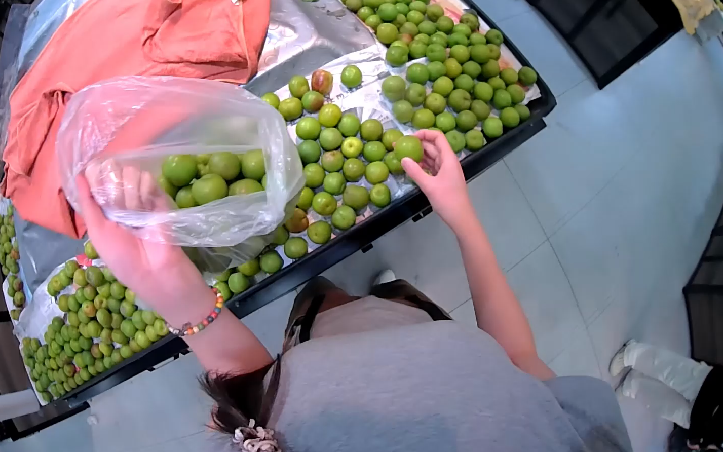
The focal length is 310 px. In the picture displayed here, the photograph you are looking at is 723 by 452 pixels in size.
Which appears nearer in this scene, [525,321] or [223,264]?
[223,264]

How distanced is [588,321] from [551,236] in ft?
1.86

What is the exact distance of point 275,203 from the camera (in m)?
0.25

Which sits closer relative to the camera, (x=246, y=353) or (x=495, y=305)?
(x=246, y=353)

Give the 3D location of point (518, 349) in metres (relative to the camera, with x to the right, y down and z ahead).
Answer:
(0.206, 0.162, 0.349)

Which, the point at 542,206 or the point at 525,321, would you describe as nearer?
the point at 525,321

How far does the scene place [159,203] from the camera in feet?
0.66

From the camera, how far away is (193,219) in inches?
8.37

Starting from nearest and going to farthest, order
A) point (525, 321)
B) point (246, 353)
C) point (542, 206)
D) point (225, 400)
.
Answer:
1. point (225, 400)
2. point (246, 353)
3. point (525, 321)
4. point (542, 206)

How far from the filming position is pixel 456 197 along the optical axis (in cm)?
36.7

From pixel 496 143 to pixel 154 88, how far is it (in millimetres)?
499

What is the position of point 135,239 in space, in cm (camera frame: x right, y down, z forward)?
(-16.6, 1.2, 18.5)

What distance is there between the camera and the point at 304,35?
1.484 ft

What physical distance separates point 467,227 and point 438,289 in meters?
1.08

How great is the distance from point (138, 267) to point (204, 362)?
0.13 m

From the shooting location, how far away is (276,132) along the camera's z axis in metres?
0.25

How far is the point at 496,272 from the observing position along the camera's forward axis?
0.37 meters

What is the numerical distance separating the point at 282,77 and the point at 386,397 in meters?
0.49

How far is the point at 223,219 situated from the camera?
0.735 feet

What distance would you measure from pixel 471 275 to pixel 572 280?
1.45 m

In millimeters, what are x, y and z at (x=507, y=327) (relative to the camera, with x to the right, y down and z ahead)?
(189, 132, 358)

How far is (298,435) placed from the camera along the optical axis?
0.581 ft

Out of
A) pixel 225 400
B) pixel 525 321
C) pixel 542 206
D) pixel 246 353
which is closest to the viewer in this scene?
pixel 225 400
